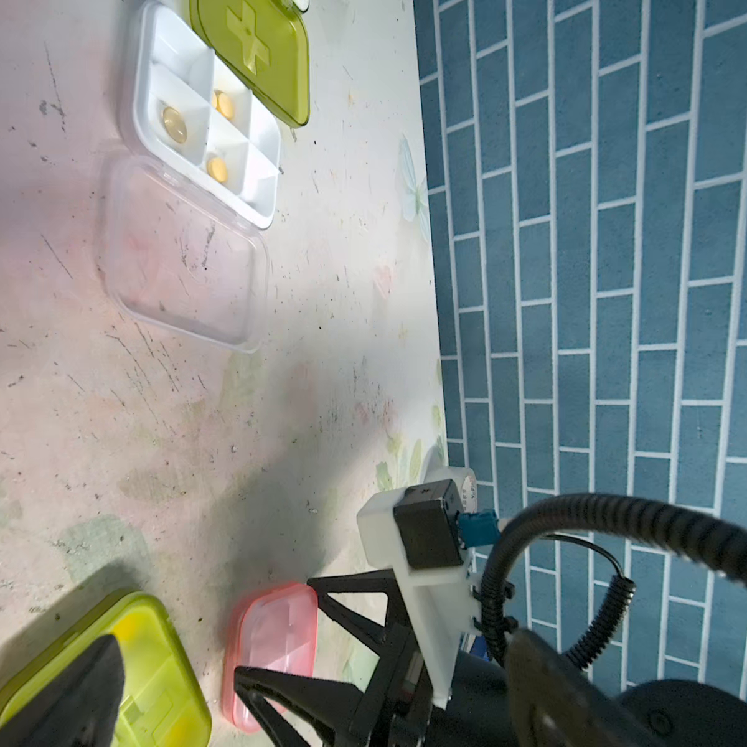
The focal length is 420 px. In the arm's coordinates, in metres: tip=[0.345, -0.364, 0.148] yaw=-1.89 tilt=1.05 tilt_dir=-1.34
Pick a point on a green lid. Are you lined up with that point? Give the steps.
Green lid: at (255, 32)
Where the gripper would land if lowered straight down: (43, 537)
Gap right in the picture ≈ 0.109 m
Gap up in the picture ≈ 0.259 m
Picture right, in the arm's axes = (cos(yaw), sin(yaw)) = (cos(-1.89), sin(-1.89)) = (-0.314, -0.949)
Picture up, in the arm's axes = (-sin(yaw), cos(yaw)) = (0.949, -0.314)
Move = gap right × picture right + gap up × picture up = 0.109 × (-0.314, -0.949) + 0.259 × (0.949, -0.314) = (0.212, -0.185) m
New position = tip + move = (0.345, -0.364) + (0.212, -0.185) = (0.557, -0.549) m
Distance to move = √(0.212² + (-0.185)²) = 0.281 m
Lined up (within 0.02 m)? 0.281 ≥ 0.02, so no
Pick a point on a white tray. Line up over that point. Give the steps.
White tray: at (180, 73)
Where the gripper would land if lowered straight down: (43, 537)
Gap right in the picture ≈ 0.063 m
Gap up in the picture ≈ 0.211 m
Picture right, in the arm's axes = (cos(yaw), sin(yaw)) = (cos(-1.89), sin(-1.89)) = (-0.314, -0.949)
Picture up, in the arm's axes = (-sin(yaw), cos(yaw)) = (0.949, -0.314)
Move = gap right × picture right + gap up × picture up = 0.063 × (-0.314, -0.949) + 0.211 × (0.949, -0.314) = (0.180, -0.126) m
New position = tip + move = (0.345, -0.364) + (0.180, -0.126) = (0.525, -0.490) m
Distance to move = √(0.180² + (-0.126)²) = 0.220 m
Lined up before moving (within 0.02 m)? 0.220 ≥ 0.02, so no
